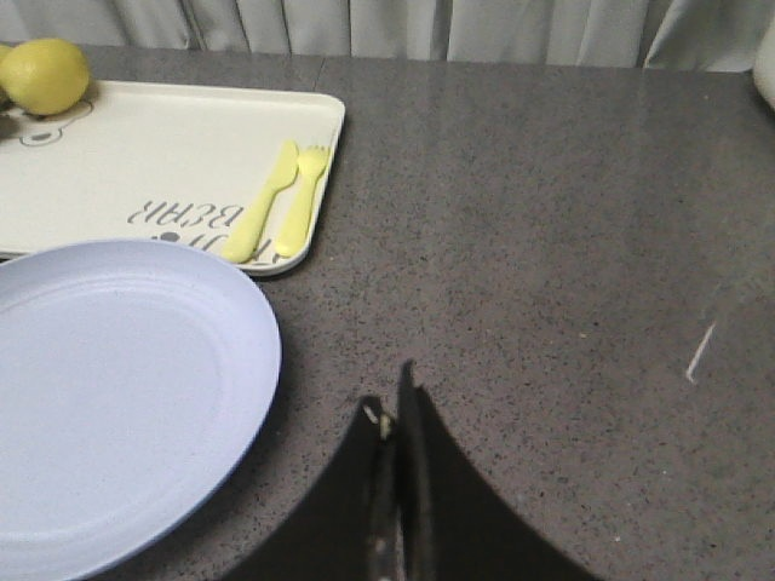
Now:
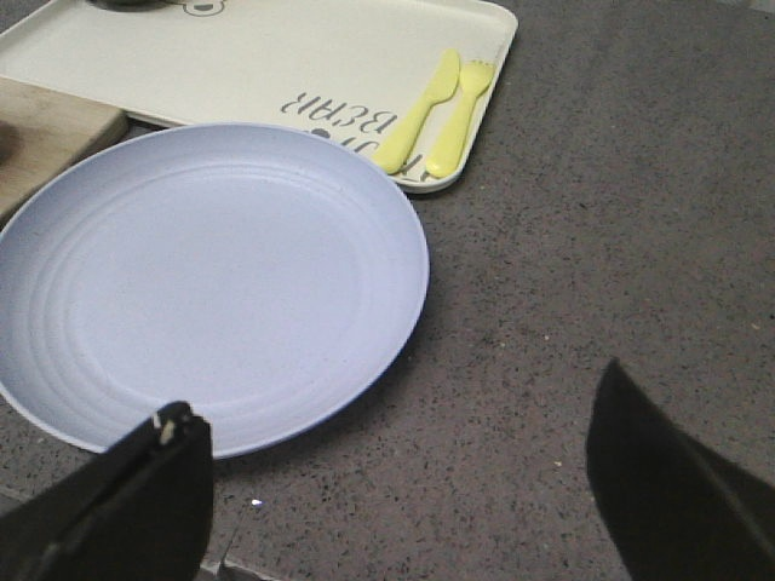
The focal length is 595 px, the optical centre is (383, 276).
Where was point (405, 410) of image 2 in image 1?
[278, 485]
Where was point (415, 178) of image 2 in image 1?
[267, 261]
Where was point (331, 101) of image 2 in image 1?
[177, 204]
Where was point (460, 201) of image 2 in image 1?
[313, 274]
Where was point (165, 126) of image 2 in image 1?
[7, 258]
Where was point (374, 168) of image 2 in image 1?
[221, 262]
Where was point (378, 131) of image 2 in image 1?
[226, 224]
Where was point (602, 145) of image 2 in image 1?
[434, 202]
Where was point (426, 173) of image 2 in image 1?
[277, 255]
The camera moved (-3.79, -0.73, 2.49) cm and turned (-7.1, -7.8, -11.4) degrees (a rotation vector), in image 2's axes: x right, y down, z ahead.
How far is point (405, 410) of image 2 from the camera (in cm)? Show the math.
In image 1: (278, 485)
Lens distortion: small
With the camera's turn undone = (278, 485) rotated by (7.1, 7.8, 11.4) degrees = (332, 387)
Shift in x = 332 - 405 = -73 px
Pixels from centre = 332 - 383 = -51 px
Depth = (focal length × move right - pixels from centre × move ahead) / shift = (595 × (-3.79) - (-51) × 2.49) / (-73) = (-2255.05 - (-126.99)) / (-73) = -2128.06 / (-73) = 29.2 cm
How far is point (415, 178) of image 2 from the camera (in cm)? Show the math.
In image 1: (267, 261)
Lens distortion: small
With the camera's turn undone = (267, 261) rotated by (7.1, 7.8, 11.4) degrees = (361, 173)
Shift in x = 361 - 415 = -54 px
Pixels from centre = 361 - 383 = -22 px
Depth = (focal length × move right - pixels from centre × move ahead) / shift = (595 × (-3.79) - (-22) × 2.49) / (-54) = (-2255.05 - (-54.78)) / (-54) = -2200.27 / (-54) = 40.7 cm
